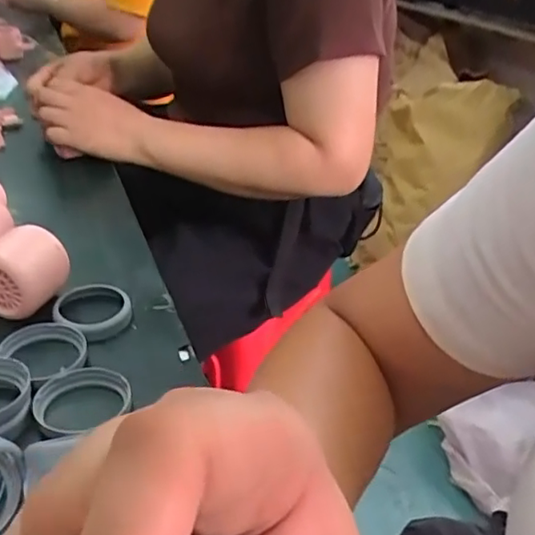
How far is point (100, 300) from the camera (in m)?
0.444
